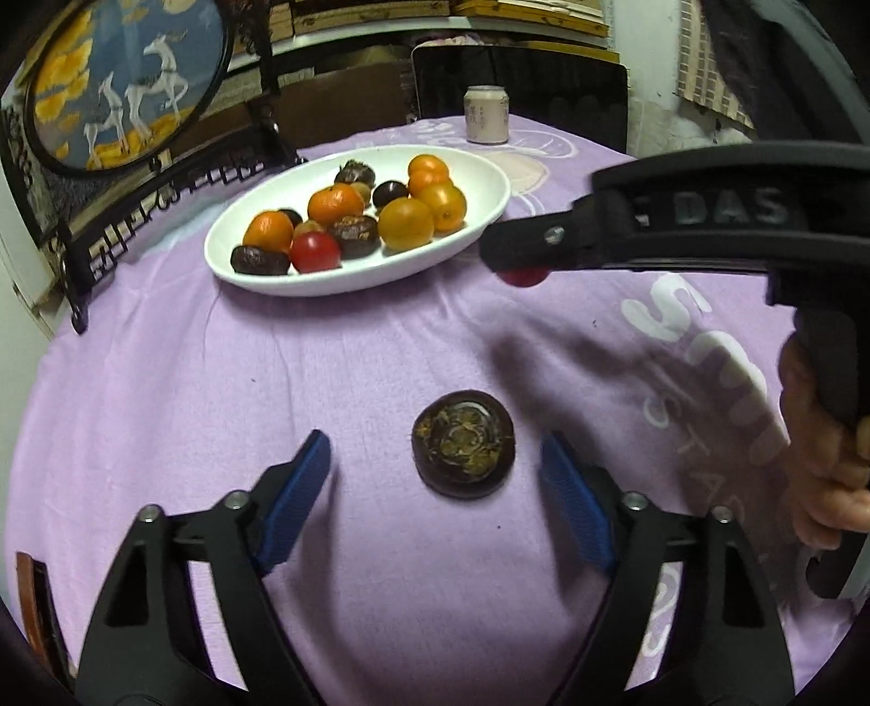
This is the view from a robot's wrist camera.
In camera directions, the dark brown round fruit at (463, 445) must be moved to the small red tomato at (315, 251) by 3.3 inches left, 3.7 inches up and 3.0 inches forward.
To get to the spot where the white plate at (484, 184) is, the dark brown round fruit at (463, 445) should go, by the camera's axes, 1.3 inches right, 6.8 inches up and 5.9 inches forward.
